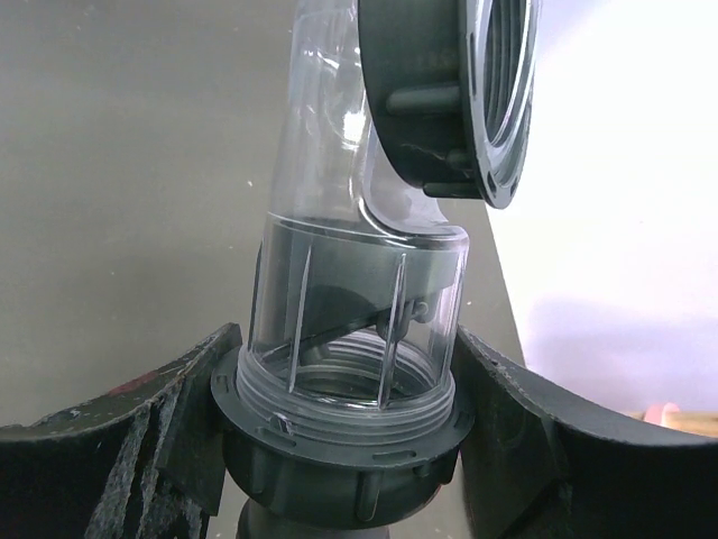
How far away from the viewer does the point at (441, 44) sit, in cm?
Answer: Relative to the camera, the point at (441, 44) sits at a depth of 7.4 cm.
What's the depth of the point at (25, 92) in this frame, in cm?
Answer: In camera coordinates, the point at (25, 92) has a depth of 26.0 cm.
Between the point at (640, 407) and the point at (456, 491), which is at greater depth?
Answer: Depth comparison of the point at (640, 407) and the point at (456, 491): the farther is the point at (640, 407).
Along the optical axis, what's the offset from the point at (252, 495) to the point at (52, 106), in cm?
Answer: The distance from the camera to the point at (52, 106) exceeds that to the point at (252, 495) by 17.4 cm.
